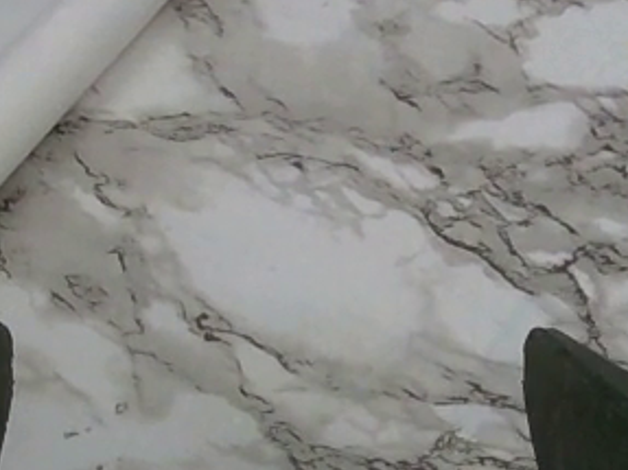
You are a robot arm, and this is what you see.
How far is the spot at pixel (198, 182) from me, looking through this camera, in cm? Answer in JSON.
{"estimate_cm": 25.2}
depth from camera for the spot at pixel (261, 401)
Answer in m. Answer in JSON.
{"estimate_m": 0.217}
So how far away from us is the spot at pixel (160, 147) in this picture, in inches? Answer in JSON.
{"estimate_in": 10.2}
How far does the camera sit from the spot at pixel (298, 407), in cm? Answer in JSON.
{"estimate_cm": 21.5}
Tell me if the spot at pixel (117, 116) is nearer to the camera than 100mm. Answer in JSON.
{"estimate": false}
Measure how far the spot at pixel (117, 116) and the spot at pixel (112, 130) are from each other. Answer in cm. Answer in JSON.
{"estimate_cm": 0.5}
